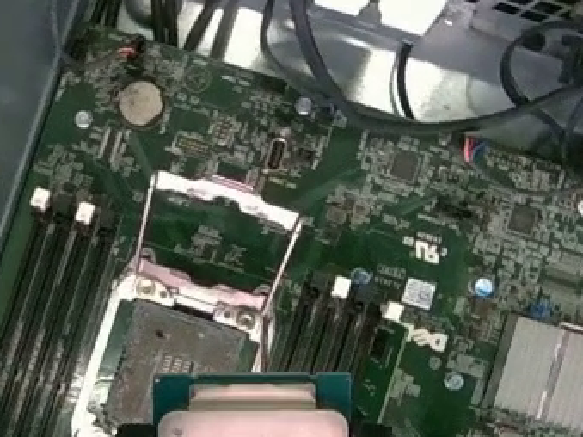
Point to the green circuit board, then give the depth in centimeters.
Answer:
[442, 233], 31.8 centimeters

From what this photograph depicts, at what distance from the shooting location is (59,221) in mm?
292

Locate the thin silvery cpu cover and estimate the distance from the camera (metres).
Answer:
(222, 227), 0.308 metres

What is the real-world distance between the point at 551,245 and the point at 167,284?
0.569ft

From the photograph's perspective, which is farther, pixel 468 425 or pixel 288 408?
pixel 468 425

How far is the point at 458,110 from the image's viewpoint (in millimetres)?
333

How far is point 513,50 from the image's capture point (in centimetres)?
33.6

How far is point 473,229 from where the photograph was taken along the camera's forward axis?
31.9 cm

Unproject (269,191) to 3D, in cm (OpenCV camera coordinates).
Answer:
(-1.1, -1.2, 31.1)

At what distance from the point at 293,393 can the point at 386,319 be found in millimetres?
140

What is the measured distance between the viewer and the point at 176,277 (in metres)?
0.30

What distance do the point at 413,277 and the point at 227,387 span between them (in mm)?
172

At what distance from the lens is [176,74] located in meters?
0.31

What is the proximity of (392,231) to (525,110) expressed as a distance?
0.08 meters

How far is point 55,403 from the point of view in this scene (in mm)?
298

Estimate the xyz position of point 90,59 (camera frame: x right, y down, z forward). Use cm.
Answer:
(-9.2, -7.3, 30.3)

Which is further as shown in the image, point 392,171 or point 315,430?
point 392,171

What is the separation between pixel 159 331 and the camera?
30.1 cm
